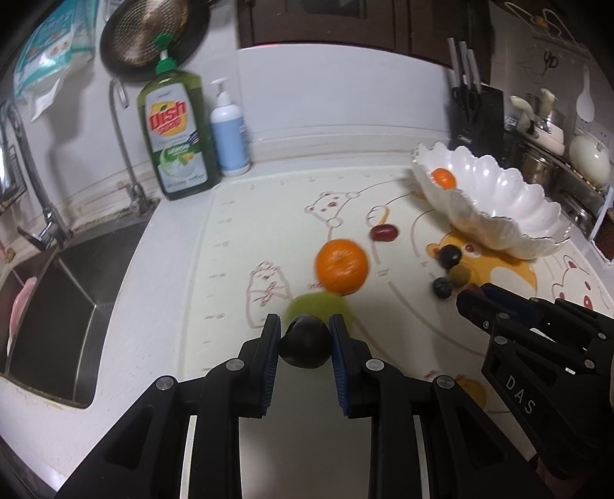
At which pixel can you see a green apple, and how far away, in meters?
(316, 304), 0.149 meters

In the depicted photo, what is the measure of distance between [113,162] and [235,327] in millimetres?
498

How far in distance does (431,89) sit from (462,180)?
0.277 m

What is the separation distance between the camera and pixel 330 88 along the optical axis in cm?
38.8

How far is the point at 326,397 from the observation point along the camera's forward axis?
0.145 meters

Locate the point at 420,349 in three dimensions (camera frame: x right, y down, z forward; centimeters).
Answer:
(9.4, 7.1, 16.5)

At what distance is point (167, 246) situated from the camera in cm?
27.5

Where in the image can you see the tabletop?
(165, 269)

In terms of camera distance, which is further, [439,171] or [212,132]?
[212,132]

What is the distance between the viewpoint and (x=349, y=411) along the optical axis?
0.063 metres

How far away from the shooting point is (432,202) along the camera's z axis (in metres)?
0.270

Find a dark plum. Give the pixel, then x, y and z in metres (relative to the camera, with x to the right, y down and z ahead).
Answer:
(305,341), at (0.000, 0.036, 0.101)

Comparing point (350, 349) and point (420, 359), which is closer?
point (350, 349)

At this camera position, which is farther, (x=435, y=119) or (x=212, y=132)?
(x=435, y=119)

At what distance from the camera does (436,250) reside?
0.811ft

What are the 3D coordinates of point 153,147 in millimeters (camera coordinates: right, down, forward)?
(-244, -182, 292)

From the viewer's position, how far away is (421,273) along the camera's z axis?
0.223 metres

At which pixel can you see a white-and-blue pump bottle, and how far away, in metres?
(229,135), 0.354 metres

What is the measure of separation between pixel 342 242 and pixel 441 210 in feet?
0.533

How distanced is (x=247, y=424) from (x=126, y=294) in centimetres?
20.4

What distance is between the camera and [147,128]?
10.51 inches

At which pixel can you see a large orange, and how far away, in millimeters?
[342,265], 189 millimeters

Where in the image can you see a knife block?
(482,111)
